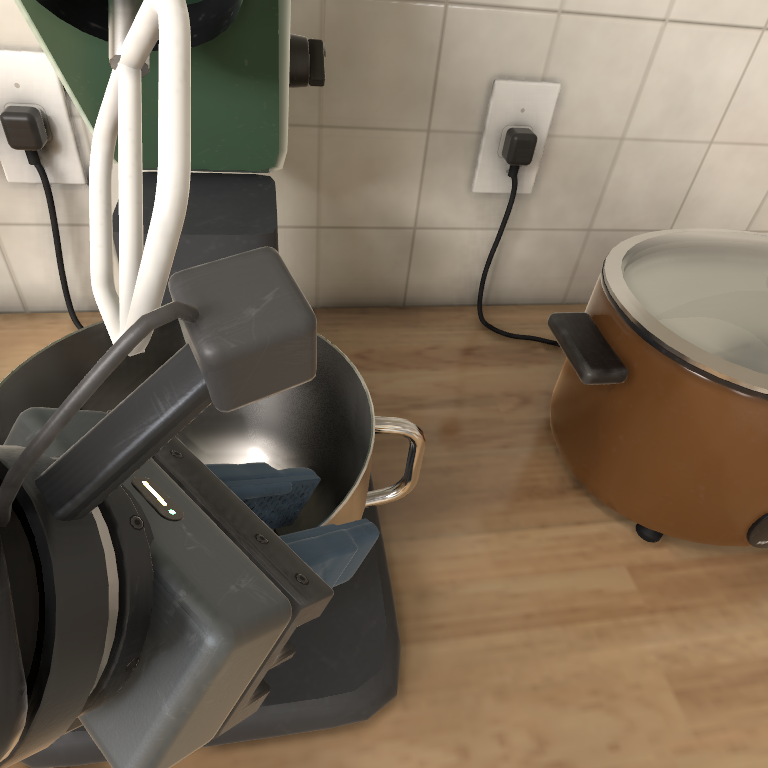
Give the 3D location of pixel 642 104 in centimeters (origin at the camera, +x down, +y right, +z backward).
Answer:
(-29.0, 26.8, -59.8)

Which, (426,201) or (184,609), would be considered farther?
(426,201)

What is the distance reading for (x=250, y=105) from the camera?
34.0 cm

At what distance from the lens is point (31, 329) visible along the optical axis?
2.057 ft

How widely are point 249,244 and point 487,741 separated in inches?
14.08

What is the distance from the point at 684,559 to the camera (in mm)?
488

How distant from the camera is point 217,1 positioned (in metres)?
0.257

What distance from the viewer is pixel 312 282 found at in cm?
67.9

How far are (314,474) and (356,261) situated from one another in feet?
1.433

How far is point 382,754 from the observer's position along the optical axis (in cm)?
36.1

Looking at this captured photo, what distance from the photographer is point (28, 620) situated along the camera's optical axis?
0.112 m

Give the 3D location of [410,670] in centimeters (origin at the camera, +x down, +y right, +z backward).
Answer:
(19.9, 1.8, -40.0)

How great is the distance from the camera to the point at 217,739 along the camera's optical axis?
0.339 meters

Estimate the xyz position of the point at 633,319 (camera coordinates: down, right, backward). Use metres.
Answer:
(-0.047, 0.182, -0.421)

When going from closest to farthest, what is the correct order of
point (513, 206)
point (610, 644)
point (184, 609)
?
1. point (184, 609)
2. point (610, 644)
3. point (513, 206)

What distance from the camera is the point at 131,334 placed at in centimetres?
10.1

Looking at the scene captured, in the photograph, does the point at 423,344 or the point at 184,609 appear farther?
the point at 423,344

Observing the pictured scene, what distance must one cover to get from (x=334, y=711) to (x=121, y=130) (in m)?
0.329

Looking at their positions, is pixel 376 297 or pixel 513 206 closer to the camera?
pixel 513 206

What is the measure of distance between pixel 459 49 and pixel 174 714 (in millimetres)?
570

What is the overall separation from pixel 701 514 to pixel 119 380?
44.5 cm

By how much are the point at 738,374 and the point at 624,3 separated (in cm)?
37.6

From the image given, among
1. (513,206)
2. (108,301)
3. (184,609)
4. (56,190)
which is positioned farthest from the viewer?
(513,206)
